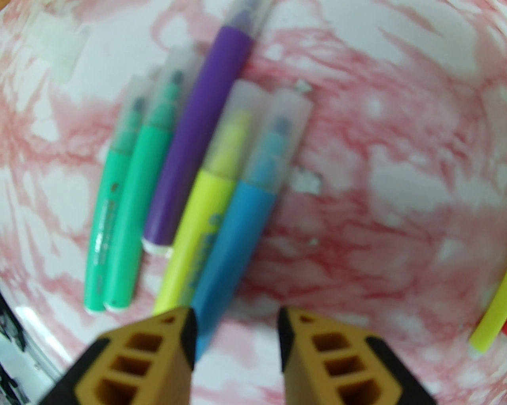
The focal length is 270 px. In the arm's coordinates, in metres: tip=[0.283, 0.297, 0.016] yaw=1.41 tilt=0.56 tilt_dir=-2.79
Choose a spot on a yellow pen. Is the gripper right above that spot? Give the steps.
Yellow pen: at (215, 182)
Spot straight below the gripper: (254, 305)
Offset right in the picture ≈ -0.011 m
Offset up in the picture ≈ 0.053 m
Picture right, in the arm's axes = (cos(yaw), sin(yaw)) = (cos(1.41), sin(1.41)) = (0.160, 0.987)
Picture up, in the arm's axes = (-sin(yaw), cos(yaw)) = (-0.987, 0.160)
Move = offset right × picture right + offset up × picture up = -0.011 × (0.160, 0.987) + 0.053 × (-0.987, 0.160) = (-0.054, -0.002) m
New position = tip + move = (0.283, 0.297) + (-0.054, -0.002) = (0.229, 0.295) m
Length of the move = √((-0.054)² + (-0.002)²) = 0.054 m
Lined up (within 0.02 m)? 0.054 ≥ 0.02, so no
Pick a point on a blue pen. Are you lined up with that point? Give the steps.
Blue pen: at (284, 125)
Spot straight below the gripper: (254, 305)
Offset right in the picture ≈ 0.015 m
Offset up in the picture ≈ 0.071 m
Picture right, in the arm's axes = (cos(yaw), sin(yaw)) = (cos(1.41), sin(1.41)) = (0.160, 0.987)
Picture up, in the arm's axes = (-sin(yaw), cos(yaw)) = (-0.987, 0.160)
Move = offset right × picture right + offset up × picture up = 0.015 × (0.160, 0.987) + 0.071 × (-0.987, 0.160) = (-0.068, 0.026) m
New position = tip + move = (0.283, 0.297) + (-0.068, 0.026) = (0.215, 0.323) m
Length of the move = √((-0.068)² + 0.026²) = 0.073 m
Lined up (within 0.02 m)? 0.073 ≥ 0.02, so no
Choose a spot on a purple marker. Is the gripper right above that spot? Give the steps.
Purple marker: at (231, 48)
Spot straight below the gripper: (254, 305)
Offset right in the picture ≈ -0.003 m
Offset up in the picture ≈ 0.104 m
Picture right, in the arm's axes = (cos(yaw), sin(yaw)) = (cos(1.41), sin(1.41)) = (0.160, 0.987)
Picture up, in the arm's axes = (-sin(yaw), cos(yaw)) = (-0.987, 0.160)
Move = offset right × picture right + offset up × picture up = -0.003 × (0.160, 0.987) + 0.104 × (-0.987, 0.160) = (-0.103, 0.014) m
New position = tip + move = (0.283, 0.297) + (-0.103, 0.014) = (0.180, 0.311) m
Length of the move = √((-0.103)² + 0.014²) = 0.104 m
Lined up (within 0.02 m)? 0.104 ≥ 0.02, so no
